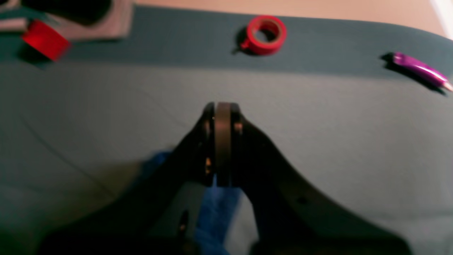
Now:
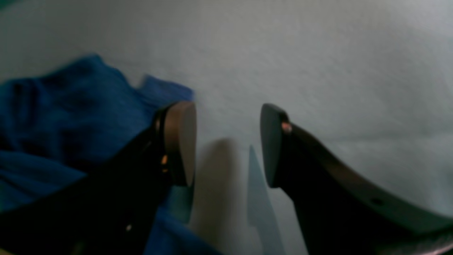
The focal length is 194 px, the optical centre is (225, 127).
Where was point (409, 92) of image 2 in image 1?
[401, 179]
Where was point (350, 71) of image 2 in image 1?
[358, 157]
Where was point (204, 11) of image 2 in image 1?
[255, 96]
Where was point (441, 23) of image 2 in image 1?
[438, 122]
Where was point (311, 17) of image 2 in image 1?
[335, 109]
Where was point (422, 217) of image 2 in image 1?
on the gripper
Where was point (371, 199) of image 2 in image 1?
on the gripper
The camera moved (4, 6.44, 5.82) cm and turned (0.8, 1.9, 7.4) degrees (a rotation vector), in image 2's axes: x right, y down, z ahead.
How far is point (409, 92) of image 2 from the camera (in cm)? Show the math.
Match in image 1: (401, 179)
Lens distortion: small
Corrected for the turn = (401, 179) rotated by (-0.8, -1.9, -7.4) degrees = (395, 158)
Shift in y = 158 - 92 = 66 px
Pixels from centre = 158 - 127 = 31 px
Depth = (focal length × move down - pixels from centre × move ahead) / shift = (194 × 6.44 - 31 × 5.82) / 66 = (1249.36 - 180.42) / 66 = 1068.94 / 66 = 16.2 cm
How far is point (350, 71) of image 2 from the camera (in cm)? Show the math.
Match in image 1: (358, 157)
Lens distortion: small
Corrected for the turn = (358, 157) rotated by (-0.8, -1.9, -7.4) degrees = (352, 142)
Shift in y = 142 - 71 = 71 px
Pixels from centre = 142 - 127 = 15 px
Depth = (focal length × move down - pixels from centre × move ahead) / shift = (194 × 6.44 - 15 × 5.82) / 71 = (1249.36 - 87.3) / 71 = 1162.06 / 71 = 16.4 cm
